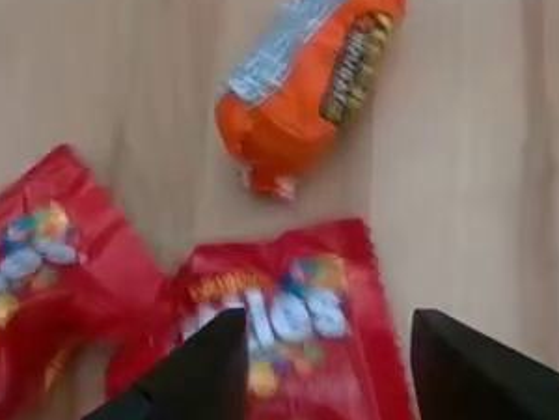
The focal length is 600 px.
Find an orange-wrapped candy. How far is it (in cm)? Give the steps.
Pixel: (300, 86)
Opposite edges: (276, 22), (370, 90)
Span in the image = √((370 - 276)² + (90 - 22)²) = 116 px
Physical span ≈ 2.9 cm
Depth = focal length · physical span / span in the image = 600 · 2.9 / 116 = 15.0 cm
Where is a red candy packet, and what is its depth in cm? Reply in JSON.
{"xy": [40, 284], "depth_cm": 14.3}
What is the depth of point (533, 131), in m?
0.160
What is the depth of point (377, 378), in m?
0.136
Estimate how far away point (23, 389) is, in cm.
13.8
